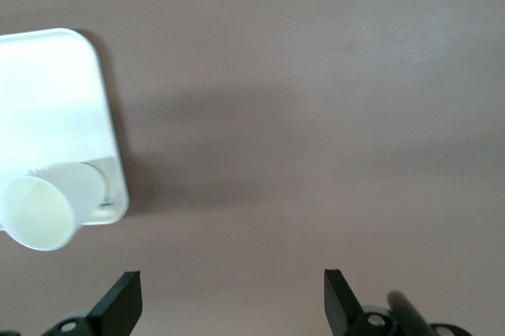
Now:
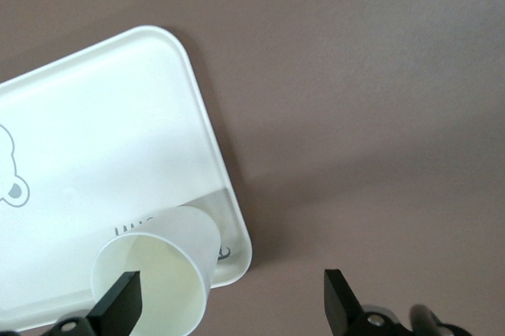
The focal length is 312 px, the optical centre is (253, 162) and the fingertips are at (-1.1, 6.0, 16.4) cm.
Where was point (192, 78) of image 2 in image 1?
[97, 71]
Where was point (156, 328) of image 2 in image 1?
[37, 240]
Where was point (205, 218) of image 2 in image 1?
[95, 175]
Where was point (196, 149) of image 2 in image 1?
[96, 123]
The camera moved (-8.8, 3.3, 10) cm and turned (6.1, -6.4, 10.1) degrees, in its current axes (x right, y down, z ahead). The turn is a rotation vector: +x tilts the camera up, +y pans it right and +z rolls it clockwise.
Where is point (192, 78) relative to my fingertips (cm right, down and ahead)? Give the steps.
In image 1: (97, 71)
Lens distortion: small
Corrected for the turn = (97, 71) rotated by (-6.1, 6.4, -10.1) degrees = (131, 133)
Shift in x = 131 − 192 = -61 px
Pixels from centre = 131 − 253 = -122 px
Depth = (focal length × move right − pixels from centre × move ahead) / shift = (312 × (-8.8) − (-122) × 10) / (-61) = (-2745.6 − (-1220)) / (-61) = -1525.6 / (-61) = 25.0 cm
Right of the camera = (x − centre x) × depth / focal length = (192 − 253) × 25.0 / 312 = -4.9 cm
Down from the camera = (y − centre y) × depth / focal length = (78 − 162) × 25.0 / 312 = -6.7 cm
From the fingertips = (right, down, depth) − fingertips = (-4.9, -6.7, 25.0) − (-1.1, 6.0, 16.4) = (-3.8, -12.7, 8.6) cm
Between the fingers? no
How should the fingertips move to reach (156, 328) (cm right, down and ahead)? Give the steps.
In image 1: (37, 240)
Lens distortion: small
Corrected for the turn = (37, 240) rotated by (-6.1, 6.4, -10.1) degrees = (97, 303)
Shift in x = 97 − 156 = -59 px
Pixels from centre = 97 − 253 = -156 px
Depth = (focal length × move right − pixels from centre × move ahead) / shift = (312 × (-8.8) − (-156) × 10) / (-59) = (-2745.6 − (-1560)) / (-59) = -1185.6 / (-59) = 20.1 cm
Right of the camera ≈ -6.4 cm
Down from the camera ≈ 10.8 cm
From the fingertips = (right, down, depth) − fingertips = (-6.4, 10.8, 20.1) − (-1.1, 6.0, 16.4) = (-5.3, 4.8, 3.7) cm
Between the fingers? no
